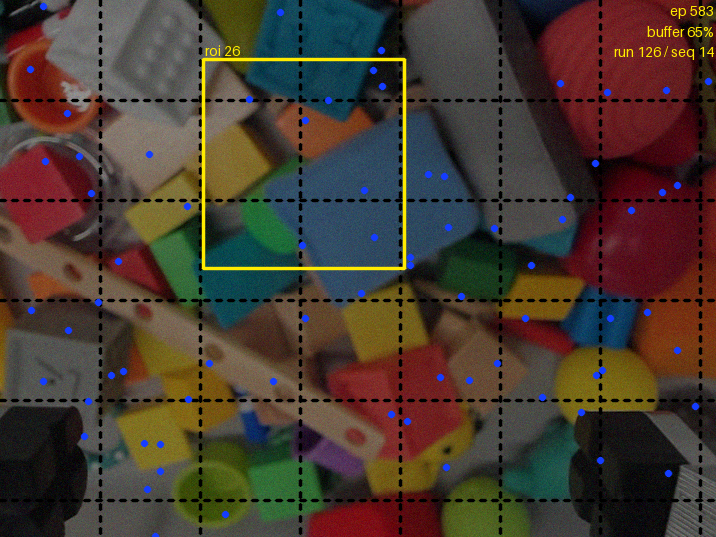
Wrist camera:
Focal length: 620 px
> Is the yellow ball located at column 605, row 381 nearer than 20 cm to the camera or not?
No
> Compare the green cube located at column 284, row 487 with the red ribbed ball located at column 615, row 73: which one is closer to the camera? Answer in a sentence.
Between the green cube located at column 284, row 487 and the red ribbed ball located at column 615, row 73, the one that comes first in depth is the red ribbed ball.
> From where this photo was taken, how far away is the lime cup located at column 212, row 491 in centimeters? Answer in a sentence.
The camera sees the lime cup located at column 212, row 491 at a depth of 46.2 cm.
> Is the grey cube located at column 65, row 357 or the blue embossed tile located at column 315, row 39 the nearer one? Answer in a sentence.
Of the grey cube located at column 65, row 357 and the blue embossed tile located at column 315, row 39, the one in front from the camera's view is the blue embossed tile.
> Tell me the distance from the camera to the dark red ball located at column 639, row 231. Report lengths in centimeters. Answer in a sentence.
The estimated depth of the dark red ball located at column 639, row 231 from the camera is 34.0 cm.
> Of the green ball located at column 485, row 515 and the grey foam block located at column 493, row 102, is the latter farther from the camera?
No
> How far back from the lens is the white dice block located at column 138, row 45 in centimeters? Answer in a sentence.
The white dice block located at column 138, row 45 lies at roughly 31.0 cm from the camera.
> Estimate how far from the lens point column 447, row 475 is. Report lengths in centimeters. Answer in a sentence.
Point column 447, row 475 has a depth from the camera of 46.7 cm.
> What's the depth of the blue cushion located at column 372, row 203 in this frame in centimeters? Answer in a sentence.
Judging by eye, the blue cushion located at column 372, row 203 is 33.1 cm from the camera.
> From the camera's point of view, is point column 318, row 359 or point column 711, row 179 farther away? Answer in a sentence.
Checking point column 711, row 179 against point column 318, row 359, the farther from the camera turns out to be point column 318, row 359.
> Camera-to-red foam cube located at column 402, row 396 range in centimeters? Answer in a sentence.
The distance between the lens and the red foam cube located at column 402, row 396 is 36.9 cm.
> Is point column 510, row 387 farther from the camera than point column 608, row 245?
Yes
